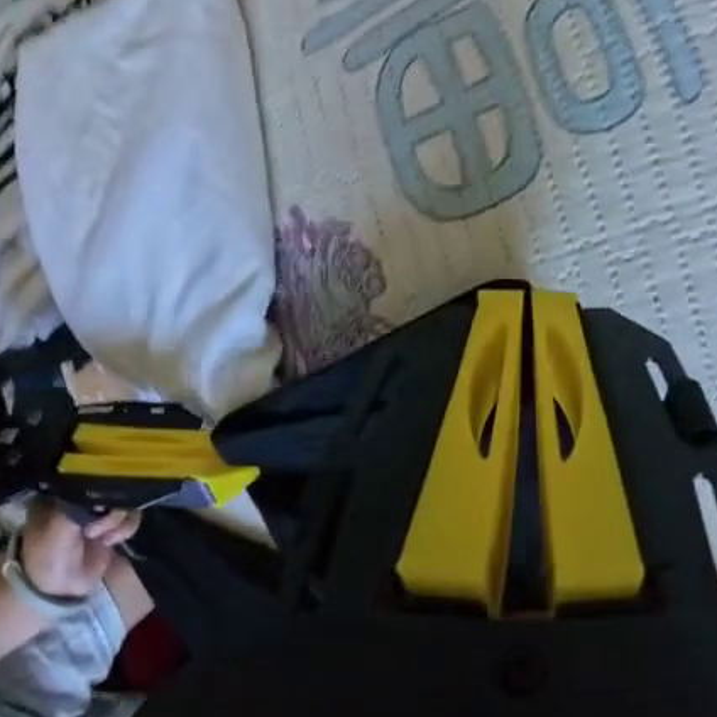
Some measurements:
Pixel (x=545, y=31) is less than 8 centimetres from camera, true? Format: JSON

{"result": false}

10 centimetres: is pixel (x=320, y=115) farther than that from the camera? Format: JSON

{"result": true}

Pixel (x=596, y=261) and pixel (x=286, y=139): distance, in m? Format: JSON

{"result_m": 0.164}

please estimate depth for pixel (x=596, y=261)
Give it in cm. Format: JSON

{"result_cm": 15.9}

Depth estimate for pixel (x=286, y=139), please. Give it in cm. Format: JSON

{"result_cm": 23.0}

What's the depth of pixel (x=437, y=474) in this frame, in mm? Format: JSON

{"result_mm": 75}

